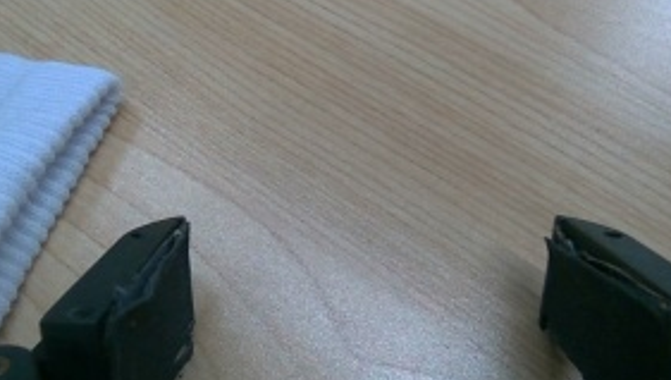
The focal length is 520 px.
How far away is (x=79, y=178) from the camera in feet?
0.392

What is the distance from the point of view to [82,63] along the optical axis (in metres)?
0.136

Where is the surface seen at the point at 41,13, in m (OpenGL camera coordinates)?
(-0.082, 0.049, -0.145)

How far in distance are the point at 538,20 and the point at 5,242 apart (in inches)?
5.57

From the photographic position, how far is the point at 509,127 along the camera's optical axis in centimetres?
12.8

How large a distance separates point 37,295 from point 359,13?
107 mm

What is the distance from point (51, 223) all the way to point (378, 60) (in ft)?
0.288

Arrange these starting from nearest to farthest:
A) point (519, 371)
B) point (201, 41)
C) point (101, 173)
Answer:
point (519, 371) → point (101, 173) → point (201, 41)

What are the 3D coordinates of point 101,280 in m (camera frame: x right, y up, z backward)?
(-0.032, -0.012, -0.069)

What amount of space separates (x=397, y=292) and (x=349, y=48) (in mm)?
68

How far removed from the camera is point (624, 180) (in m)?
0.121

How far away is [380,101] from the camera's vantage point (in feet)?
0.431

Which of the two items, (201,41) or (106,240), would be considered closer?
(106,240)

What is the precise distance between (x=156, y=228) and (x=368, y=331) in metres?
0.046

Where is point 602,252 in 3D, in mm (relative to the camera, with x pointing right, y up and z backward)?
(40, -9, -78)

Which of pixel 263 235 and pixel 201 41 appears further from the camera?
pixel 201 41

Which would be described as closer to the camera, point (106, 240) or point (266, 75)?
point (106, 240)

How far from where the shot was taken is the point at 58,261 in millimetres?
109

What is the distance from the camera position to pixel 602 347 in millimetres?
75

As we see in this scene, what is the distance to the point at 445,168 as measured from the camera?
0.401 ft

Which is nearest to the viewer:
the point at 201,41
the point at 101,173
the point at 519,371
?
the point at 519,371

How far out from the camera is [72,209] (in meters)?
0.116

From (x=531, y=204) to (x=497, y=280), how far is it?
0.021 metres
